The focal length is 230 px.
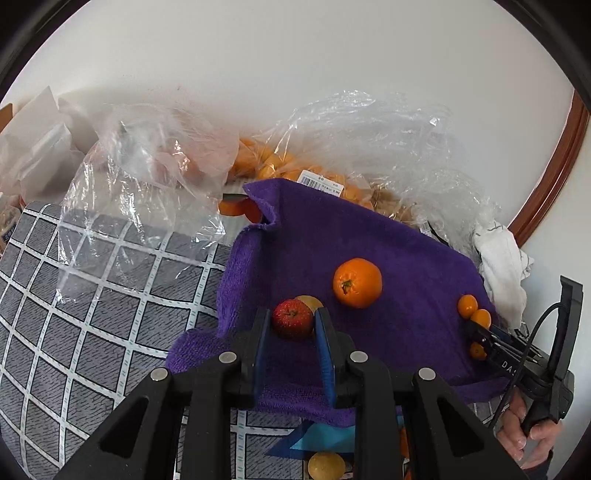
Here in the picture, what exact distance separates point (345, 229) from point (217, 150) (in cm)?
16.5

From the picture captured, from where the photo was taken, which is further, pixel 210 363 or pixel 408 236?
pixel 408 236

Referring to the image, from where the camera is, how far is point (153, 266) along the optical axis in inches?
6.16

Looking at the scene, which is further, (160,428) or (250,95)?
(250,95)

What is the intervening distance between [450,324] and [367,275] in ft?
0.507

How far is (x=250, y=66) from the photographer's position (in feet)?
0.778

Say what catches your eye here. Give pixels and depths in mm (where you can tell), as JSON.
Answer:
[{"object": "orange", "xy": [358, 281], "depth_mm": 171}, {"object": "yellow-green fruit", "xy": [312, 301]}, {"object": "purple towel", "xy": [368, 236], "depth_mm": 258}, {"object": "small red apple", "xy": [292, 321], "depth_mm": 109}]

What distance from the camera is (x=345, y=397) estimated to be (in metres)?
0.062

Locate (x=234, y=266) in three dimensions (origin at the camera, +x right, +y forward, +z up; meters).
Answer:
(-0.039, 0.149, -0.007)

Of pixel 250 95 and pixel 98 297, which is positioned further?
pixel 250 95

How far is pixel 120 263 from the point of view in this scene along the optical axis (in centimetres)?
14.6

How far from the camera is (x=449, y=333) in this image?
0.207m

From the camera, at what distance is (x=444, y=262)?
27.9cm

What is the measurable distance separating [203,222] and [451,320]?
0.952 ft

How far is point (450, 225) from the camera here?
0.355m

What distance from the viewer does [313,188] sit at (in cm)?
24.1

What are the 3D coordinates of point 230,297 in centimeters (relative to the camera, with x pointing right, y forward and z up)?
(-3.7, 13.1, -2.4)

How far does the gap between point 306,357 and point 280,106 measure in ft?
1.057
